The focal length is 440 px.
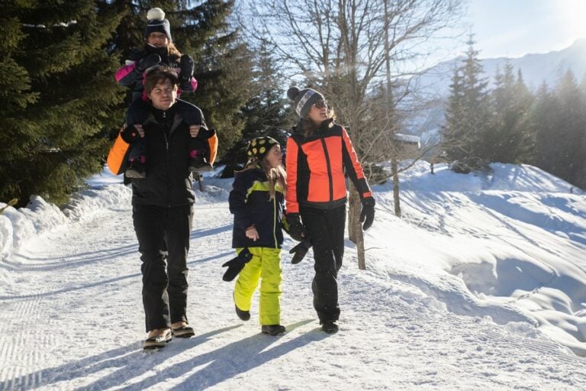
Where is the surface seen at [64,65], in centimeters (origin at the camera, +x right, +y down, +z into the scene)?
(-431, -246, 836)

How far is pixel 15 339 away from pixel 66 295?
4.48ft

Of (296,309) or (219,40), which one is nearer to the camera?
(296,309)

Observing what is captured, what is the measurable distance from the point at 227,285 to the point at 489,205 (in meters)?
21.1

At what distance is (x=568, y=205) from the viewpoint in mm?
24641

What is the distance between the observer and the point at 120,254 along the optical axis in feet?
23.7

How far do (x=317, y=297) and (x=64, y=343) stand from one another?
205 centimetres

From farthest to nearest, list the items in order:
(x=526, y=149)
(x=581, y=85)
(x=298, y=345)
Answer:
(x=581, y=85)
(x=526, y=149)
(x=298, y=345)

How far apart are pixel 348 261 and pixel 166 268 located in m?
4.18

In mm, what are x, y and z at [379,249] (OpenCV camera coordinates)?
(2000, 1242, 10227)

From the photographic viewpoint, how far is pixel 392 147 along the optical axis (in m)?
8.34

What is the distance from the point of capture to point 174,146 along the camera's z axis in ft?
11.1

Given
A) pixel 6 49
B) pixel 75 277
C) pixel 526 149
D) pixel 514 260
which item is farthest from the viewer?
pixel 526 149

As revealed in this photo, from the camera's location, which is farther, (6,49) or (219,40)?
(219,40)

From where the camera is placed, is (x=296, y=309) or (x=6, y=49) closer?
(x=296, y=309)

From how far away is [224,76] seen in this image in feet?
52.5

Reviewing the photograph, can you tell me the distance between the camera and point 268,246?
3.71 m

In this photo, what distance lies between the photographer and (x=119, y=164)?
10.2ft

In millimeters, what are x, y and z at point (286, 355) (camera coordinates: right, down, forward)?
(-46, 1136, 3146)

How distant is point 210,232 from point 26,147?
385 cm

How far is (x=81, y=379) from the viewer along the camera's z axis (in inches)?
110

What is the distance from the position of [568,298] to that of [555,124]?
1528 inches

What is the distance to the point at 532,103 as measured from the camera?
44.2 m
